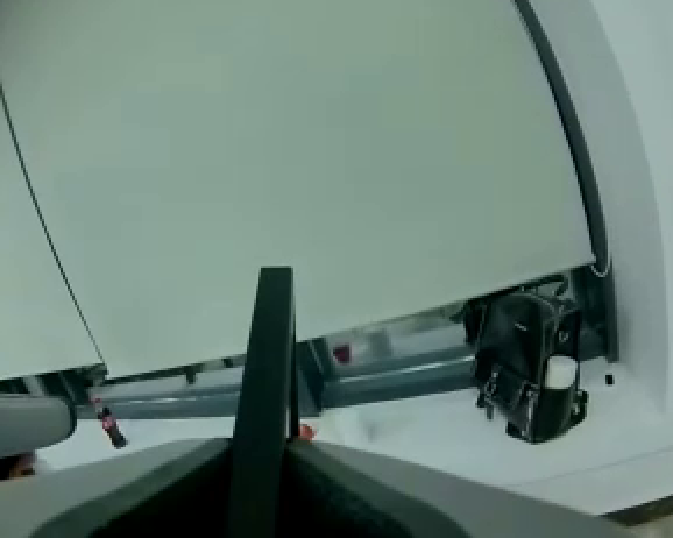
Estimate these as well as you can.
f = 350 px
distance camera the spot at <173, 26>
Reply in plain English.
Around 32 in.
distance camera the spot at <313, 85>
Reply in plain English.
Around 32 in.
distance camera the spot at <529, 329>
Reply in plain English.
Around 30 in.
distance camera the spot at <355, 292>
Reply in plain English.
Around 37 in.
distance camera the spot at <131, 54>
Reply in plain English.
Around 34 in.
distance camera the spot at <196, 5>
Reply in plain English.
Around 31 in.
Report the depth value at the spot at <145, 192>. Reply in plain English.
Its depth is about 39 in.
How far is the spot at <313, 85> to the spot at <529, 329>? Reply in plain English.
Straight line: 30 in.
